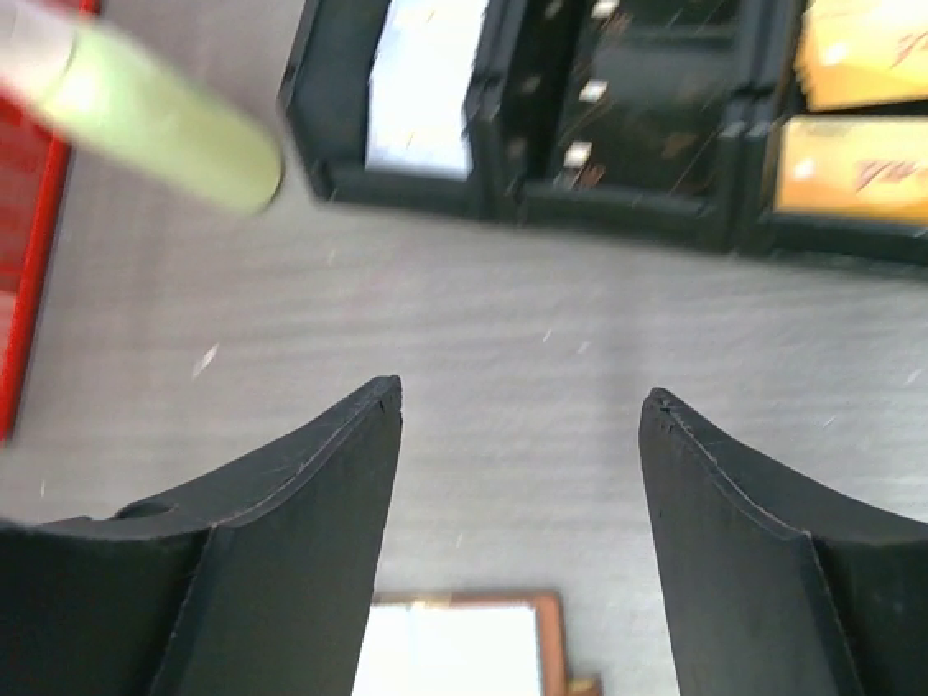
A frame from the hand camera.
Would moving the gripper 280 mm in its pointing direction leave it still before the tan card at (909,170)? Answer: No.
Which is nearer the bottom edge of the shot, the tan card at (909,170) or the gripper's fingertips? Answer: The gripper's fingertips.
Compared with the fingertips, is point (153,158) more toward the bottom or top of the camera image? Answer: Top.
